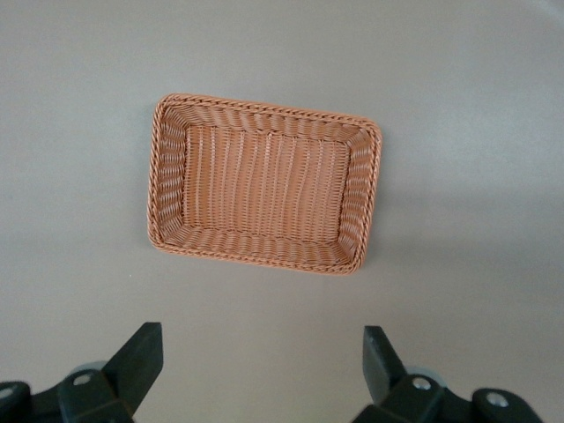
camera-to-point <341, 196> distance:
22.8 inches
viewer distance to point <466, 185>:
22.4 inches
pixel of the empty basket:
<167, 176>
